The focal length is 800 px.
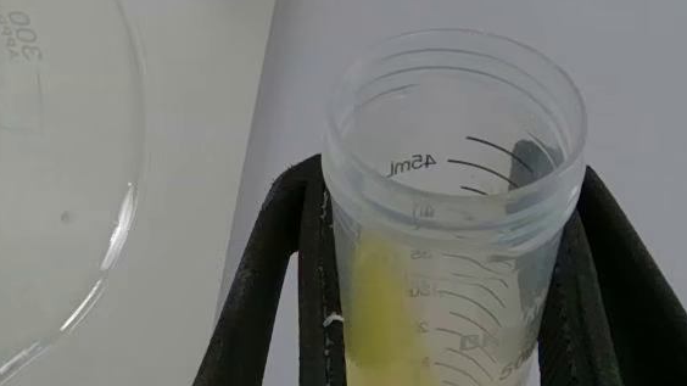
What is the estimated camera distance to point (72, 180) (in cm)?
16.0

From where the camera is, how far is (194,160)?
36.9 centimetres

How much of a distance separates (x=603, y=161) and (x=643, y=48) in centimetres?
5.7

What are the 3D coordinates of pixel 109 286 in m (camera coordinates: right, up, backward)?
(-0.094, -0.038, -0.319)

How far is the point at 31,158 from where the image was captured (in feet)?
0.541

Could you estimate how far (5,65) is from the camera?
16.6cm

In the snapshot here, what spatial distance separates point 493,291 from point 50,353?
232 mm

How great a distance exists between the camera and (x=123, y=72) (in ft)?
1.035

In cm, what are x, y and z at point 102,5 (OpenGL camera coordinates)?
(-8.9, 6.9, -29.7)

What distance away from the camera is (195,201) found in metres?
0.372

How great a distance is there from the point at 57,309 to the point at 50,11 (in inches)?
2.21

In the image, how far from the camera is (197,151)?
0.370 metres

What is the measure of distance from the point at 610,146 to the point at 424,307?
28.3 centimetres

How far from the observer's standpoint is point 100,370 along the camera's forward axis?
31.7 centimetres

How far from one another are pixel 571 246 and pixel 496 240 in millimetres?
13

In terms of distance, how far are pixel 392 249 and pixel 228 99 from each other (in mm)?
303

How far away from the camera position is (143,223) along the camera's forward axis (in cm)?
33.7

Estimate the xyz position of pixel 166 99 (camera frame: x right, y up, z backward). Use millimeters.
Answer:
(-76, 40, -344)
